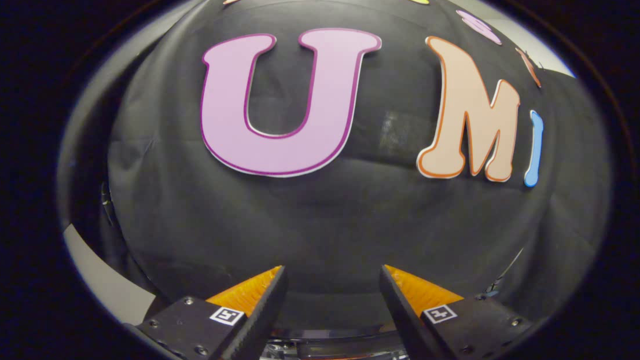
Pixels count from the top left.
Query: For this photo, is the black cloth wall at 334,220 or the spot at pixel 440,301 closer to the camera?
Result: The spot at pixel 440,301.
Query: Could you estimate how far the spot at pixel 396,237 is from the camera, in mm?
Result: 324 millimeters.
Query: Is the spot at pixel 249,216 less than 180 millimeters from the camera? (yes/no)
Result: No.
Query: quick check: the spot at pixel 346,112 or the spot at pixel 195,216 closer to cam?
Result: The spot at pixel 346,112.
Query: Tell me how far into the scene the spot at pixel 231,185 sits, measured from the camera. Report lengths in mm.
Result: 318 millimeters.
Query: Range to the spot at pixel 255,304, in mm?
Result: 82 millimeters.
